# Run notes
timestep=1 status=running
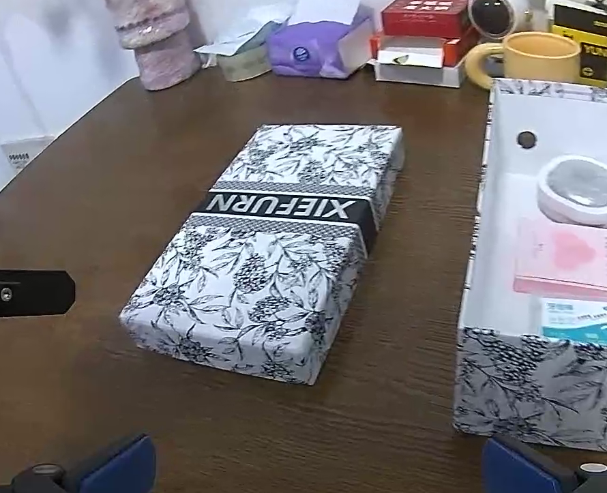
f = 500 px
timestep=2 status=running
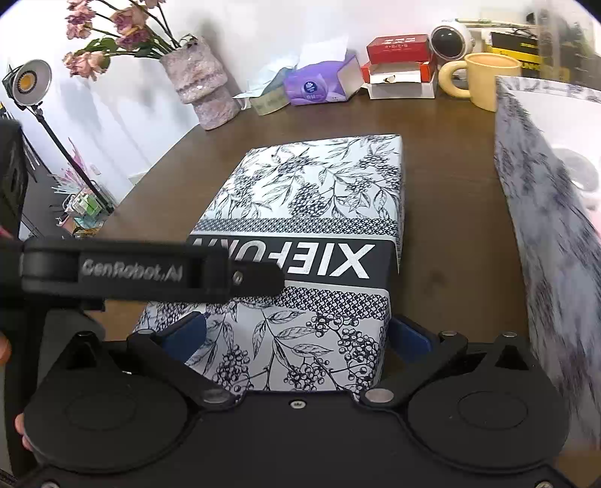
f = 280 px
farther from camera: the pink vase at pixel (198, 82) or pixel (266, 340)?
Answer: Looks like the pink vase at pixel (198, 82).
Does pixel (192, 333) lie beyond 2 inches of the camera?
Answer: Yes
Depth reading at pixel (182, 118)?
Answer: Somewhere near 30.2 inches.
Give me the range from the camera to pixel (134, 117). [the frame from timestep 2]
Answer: 33.1 inches or so.
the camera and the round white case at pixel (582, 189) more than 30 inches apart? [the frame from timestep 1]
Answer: No
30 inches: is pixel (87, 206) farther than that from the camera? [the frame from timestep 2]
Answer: Yes
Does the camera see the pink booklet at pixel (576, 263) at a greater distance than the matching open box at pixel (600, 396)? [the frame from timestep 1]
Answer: Yes
